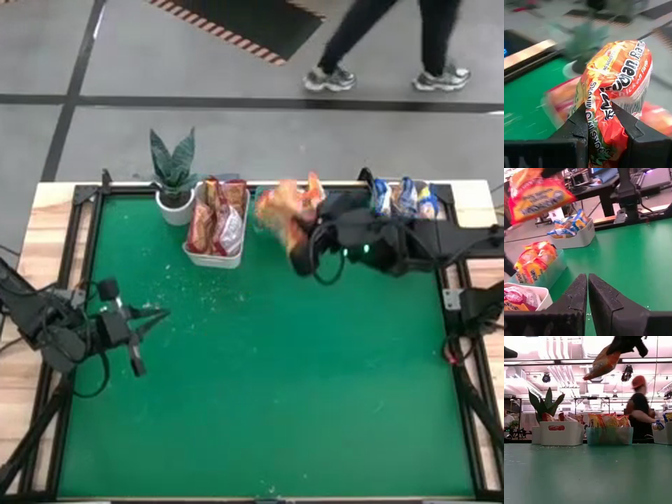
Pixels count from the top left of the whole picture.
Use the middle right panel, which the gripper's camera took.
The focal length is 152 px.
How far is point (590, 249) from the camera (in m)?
0.604
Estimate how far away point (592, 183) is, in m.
1.116
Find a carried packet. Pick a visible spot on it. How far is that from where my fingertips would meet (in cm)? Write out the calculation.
Where the fingertips would meet: pixel (587, 279), depth ≈ 11.0 cm
Carried packet: pixel (535, 196), depth ≈ 27.4 cm
Forward = object depth − fingertip depth = 27.4 − 11.0 = 16.4 cm
Right of the fingertips ≈ -8.0 cm
Down from the fingertips ≈ -12.3 cm
Total distance = √(forward² + right² + down²) = √(16.4² + (-8.0)² + (-12.3)²) = 22.0 cm
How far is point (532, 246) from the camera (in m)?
0.491
